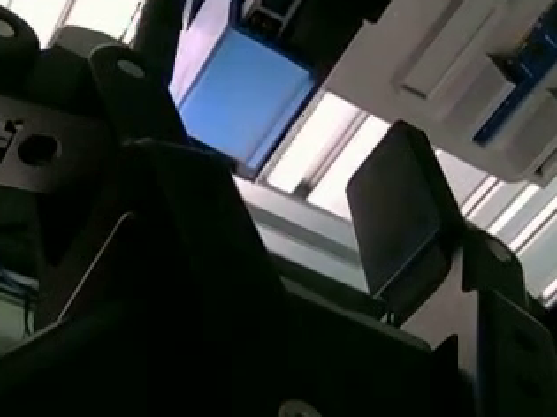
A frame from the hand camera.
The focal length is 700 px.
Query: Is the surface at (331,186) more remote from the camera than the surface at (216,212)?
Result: yes
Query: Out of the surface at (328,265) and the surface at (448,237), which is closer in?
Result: the surface at (448,237)
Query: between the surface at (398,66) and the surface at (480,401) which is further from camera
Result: the surface at (398,66)
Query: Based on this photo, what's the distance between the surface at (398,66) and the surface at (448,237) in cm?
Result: 19.6 cm
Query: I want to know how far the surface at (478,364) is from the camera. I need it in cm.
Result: 8.9 cm
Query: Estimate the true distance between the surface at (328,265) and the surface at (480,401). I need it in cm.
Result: 29.7 cm
